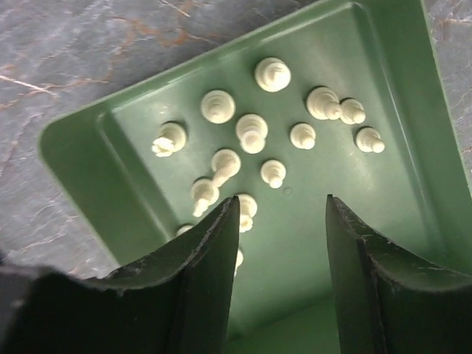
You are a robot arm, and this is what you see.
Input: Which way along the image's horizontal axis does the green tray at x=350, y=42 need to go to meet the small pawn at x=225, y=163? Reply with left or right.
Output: Left
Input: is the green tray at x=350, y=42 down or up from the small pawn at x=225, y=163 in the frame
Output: Up
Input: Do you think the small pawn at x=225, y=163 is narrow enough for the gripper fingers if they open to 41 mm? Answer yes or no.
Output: Yes
